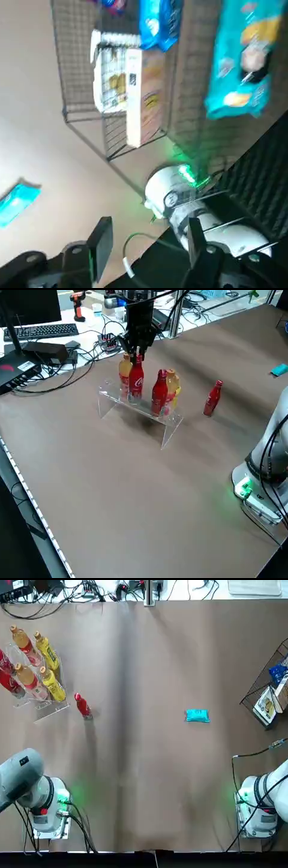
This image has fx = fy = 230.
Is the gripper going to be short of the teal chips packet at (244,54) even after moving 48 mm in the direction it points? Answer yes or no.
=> No.
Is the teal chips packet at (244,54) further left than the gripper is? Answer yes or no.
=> No.
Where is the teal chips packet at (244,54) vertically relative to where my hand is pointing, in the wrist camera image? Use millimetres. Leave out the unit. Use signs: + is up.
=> 121
